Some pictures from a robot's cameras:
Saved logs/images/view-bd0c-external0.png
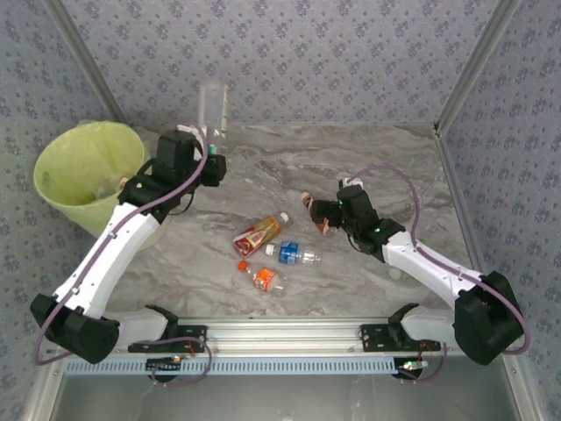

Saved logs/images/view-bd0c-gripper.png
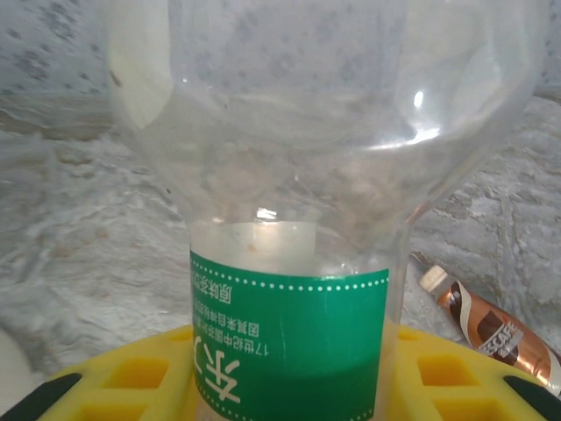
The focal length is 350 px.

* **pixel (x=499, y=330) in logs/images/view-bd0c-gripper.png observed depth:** 356 mm
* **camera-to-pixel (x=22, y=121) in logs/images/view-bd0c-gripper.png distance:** 460 mm
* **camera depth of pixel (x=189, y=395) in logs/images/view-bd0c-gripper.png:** 65 mm
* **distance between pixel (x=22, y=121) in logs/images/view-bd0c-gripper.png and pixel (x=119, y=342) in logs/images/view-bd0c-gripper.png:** 335 mm
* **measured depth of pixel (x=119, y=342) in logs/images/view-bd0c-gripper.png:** 350 mm
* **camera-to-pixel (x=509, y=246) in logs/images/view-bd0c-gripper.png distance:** 473 mm
